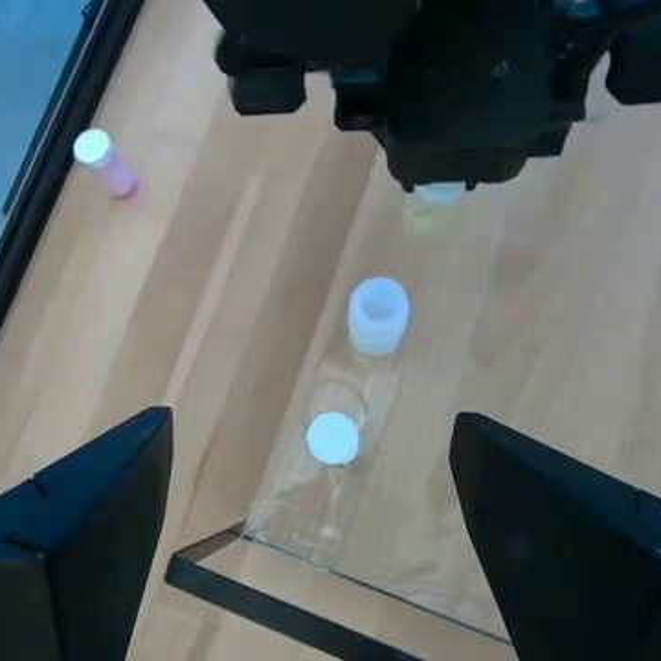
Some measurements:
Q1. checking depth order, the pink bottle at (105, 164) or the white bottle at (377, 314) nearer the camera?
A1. It looks like the white bottle is nearer.

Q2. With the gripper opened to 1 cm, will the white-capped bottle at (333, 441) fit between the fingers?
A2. No

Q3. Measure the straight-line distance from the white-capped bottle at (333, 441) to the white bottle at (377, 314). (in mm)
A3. Estimated: 71 mm.

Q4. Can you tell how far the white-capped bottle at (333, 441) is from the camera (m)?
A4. Depth: 0.31 m.

